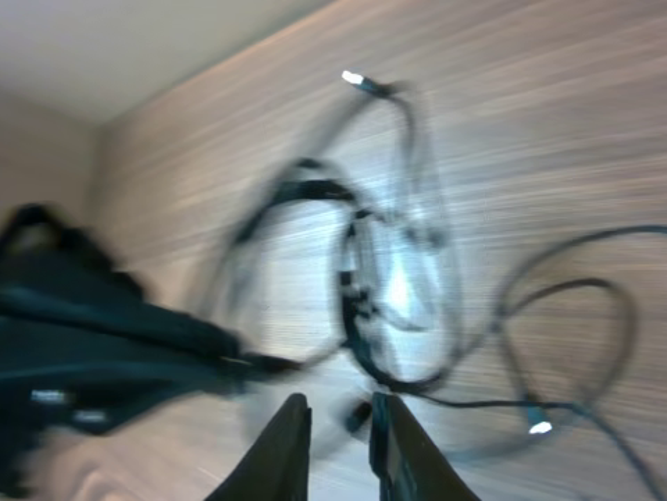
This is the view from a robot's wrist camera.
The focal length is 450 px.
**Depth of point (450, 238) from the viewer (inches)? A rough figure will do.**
That's 14in.

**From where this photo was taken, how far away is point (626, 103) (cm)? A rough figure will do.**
28cm or so.

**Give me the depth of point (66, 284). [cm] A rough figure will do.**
Somewhere near 16cm.

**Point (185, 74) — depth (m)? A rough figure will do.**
Approximately 0.67m.

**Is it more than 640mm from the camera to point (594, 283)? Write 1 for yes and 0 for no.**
0

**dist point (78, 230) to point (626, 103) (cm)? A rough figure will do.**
About 33cm apart.

